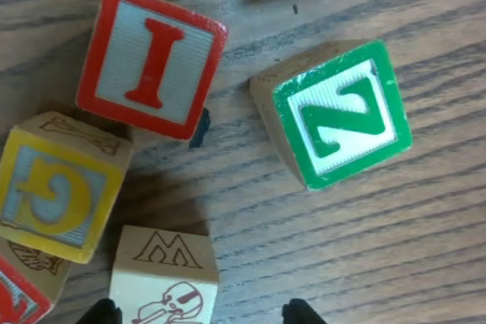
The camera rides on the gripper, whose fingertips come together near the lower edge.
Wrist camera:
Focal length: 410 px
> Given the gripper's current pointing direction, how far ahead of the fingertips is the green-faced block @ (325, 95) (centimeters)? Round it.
3
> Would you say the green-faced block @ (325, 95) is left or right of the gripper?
right
